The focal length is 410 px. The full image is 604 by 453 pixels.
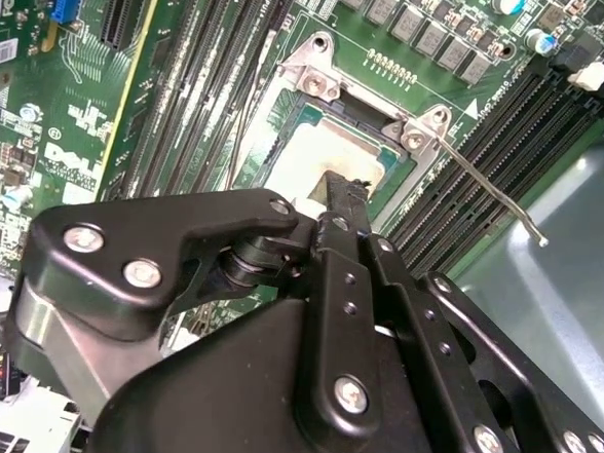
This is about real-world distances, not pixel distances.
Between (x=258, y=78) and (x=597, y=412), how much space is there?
0.16 meters

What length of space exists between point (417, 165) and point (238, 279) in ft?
0.34

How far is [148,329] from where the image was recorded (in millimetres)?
69

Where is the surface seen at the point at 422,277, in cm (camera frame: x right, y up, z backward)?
(3.7, -1.6, -12.4)

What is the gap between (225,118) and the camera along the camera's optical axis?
0.17 metres

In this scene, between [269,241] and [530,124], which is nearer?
[269,241]

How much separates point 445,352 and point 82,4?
16.6 centimetres

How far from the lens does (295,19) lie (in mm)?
145

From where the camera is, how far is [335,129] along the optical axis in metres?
0.16

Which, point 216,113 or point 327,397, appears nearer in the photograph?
point 327,397

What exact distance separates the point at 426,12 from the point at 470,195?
80 millimetres

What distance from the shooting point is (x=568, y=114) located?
6.13 inches

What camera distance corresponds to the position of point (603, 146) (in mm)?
165

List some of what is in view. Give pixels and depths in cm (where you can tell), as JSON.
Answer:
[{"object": "thin locking lever", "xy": [503, 198]}, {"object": "cpu", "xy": [322, 149], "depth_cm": 16.5}]

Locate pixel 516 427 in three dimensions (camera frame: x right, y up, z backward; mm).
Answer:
(49, -46, -91)

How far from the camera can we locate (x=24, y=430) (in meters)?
0.23

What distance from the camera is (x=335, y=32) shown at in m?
0.15

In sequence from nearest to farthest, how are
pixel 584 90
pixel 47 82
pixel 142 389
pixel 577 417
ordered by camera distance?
1. pixel 142 389
2. pixel 577 417
3. pixel 584 90
4. pixel 47 82
